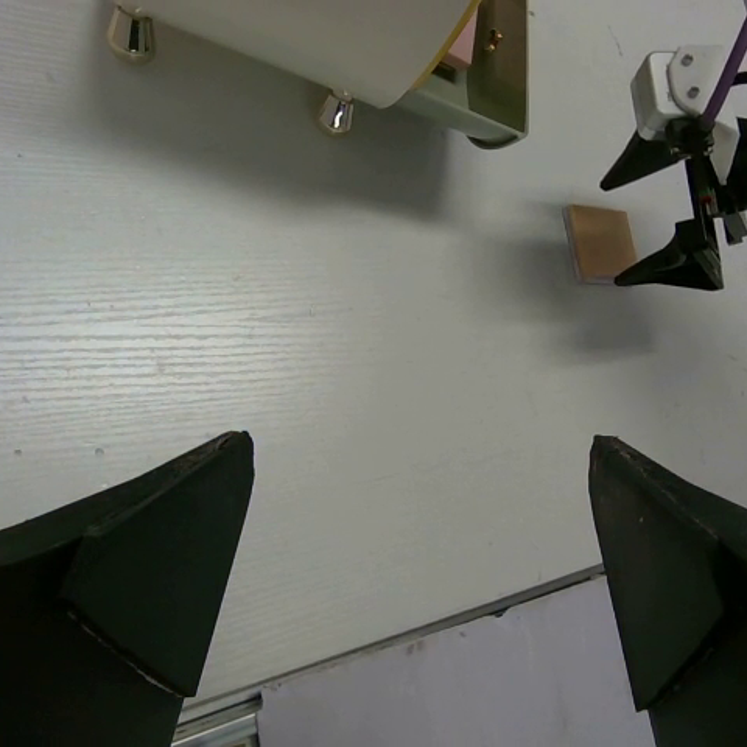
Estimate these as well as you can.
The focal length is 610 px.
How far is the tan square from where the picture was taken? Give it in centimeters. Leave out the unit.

51.7

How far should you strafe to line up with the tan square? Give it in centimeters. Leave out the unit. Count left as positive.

-14.0

